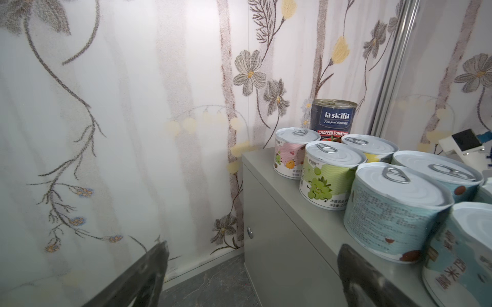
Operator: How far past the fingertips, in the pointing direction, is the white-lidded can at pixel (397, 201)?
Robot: Something like 1.9 in.
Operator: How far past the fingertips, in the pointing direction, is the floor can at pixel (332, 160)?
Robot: Something like 4.8 in.
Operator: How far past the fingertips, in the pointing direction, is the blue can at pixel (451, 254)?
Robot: Something like 0.7 in.
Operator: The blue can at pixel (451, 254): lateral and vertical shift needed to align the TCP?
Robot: You'd go 5.9 in right and 1.3 in down.
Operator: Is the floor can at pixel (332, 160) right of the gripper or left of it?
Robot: Easy: right.
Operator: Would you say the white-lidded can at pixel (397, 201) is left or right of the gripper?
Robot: I'm going with right.
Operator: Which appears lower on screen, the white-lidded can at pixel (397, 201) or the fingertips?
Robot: In the 2D image, the fingertips appear lower than the white-lidded can at pixel (397, 201).
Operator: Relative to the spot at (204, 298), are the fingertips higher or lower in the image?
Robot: The fingertips are higher in the image.
